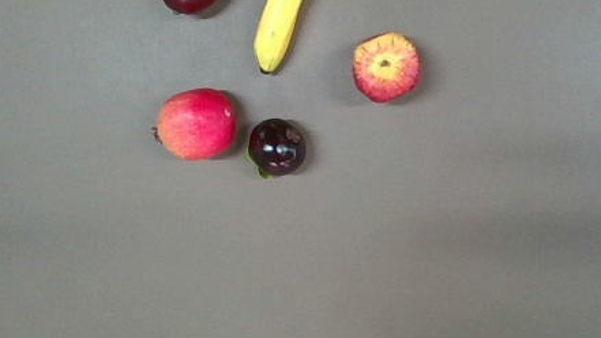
**Question:** Does the pinkish-red oval fruit at (x=196, y=119) have a width smaller than 10 centimeters?
**Answer:** yes

**Question:** which way should the pinkish-red oval fruit at (x=196, y=119) move sideways to be horizontally centered in the image? one word please.
**Answer:** right

